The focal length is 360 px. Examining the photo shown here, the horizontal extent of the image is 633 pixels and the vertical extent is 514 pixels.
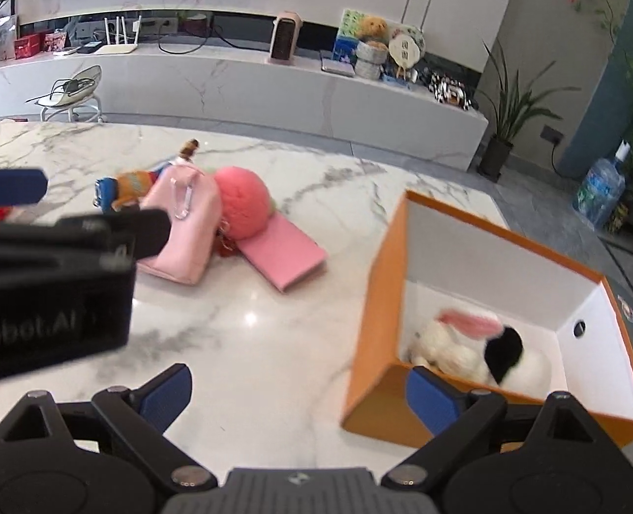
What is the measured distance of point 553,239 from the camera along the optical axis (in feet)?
5.144

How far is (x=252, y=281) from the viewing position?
1.313ft

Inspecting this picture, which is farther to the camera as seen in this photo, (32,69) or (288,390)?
(32,69)

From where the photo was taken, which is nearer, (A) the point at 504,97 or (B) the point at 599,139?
(A) the point at 504,97

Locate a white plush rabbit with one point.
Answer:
(469, 349)

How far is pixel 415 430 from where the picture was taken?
27.0 cm

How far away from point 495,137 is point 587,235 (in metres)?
0.808

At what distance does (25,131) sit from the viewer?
555 mm

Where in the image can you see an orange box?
(378, 305)

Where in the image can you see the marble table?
(258, 334)

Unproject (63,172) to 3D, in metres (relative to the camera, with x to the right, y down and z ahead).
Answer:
(-0.399, -0.143, 0.477)

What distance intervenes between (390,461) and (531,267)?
0.277 m

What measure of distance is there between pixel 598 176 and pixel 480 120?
941 mm

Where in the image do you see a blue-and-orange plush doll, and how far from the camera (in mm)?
(125, 189), 392 mm

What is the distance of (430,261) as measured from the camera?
1.391 ft

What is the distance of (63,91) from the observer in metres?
1.201

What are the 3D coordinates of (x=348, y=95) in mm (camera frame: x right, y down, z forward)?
(149, -726, 1538)

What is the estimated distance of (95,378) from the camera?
0.274m

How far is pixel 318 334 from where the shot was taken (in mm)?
368

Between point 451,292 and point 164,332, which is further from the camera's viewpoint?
point 451,292

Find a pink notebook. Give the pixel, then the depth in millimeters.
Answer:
(283, 253), 412 millimeters

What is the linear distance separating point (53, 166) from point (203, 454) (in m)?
0.516

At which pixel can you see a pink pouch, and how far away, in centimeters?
(184, 226), 35.6 centimeters
